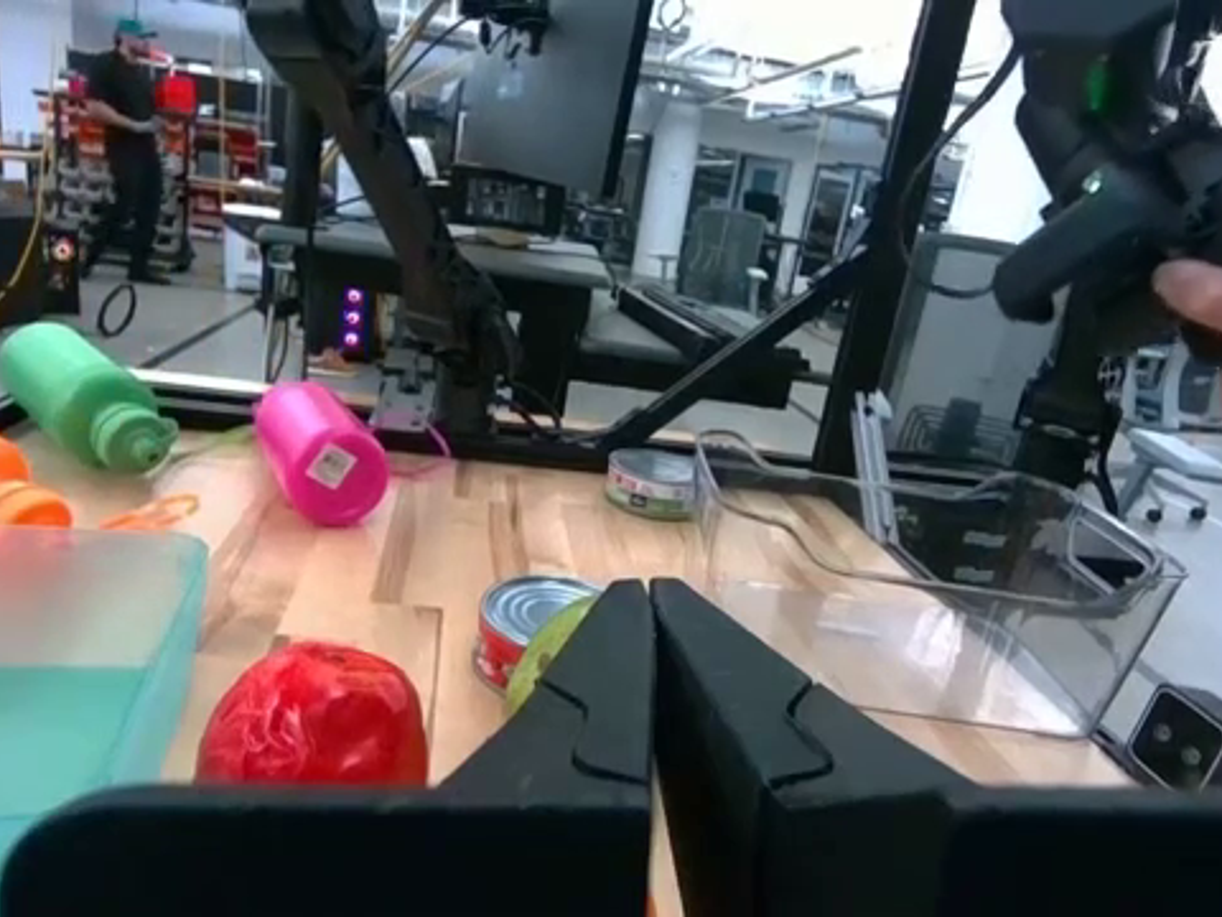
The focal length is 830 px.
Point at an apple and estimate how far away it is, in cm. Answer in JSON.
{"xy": [316, 722], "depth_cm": 27.6}
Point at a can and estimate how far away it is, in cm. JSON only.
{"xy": [525, 599], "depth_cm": 44.8}
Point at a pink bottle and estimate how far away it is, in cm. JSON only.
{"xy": [327, 457], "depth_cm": 55.3}
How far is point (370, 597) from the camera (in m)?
0.493
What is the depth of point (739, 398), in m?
1.172
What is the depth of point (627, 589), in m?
0.102
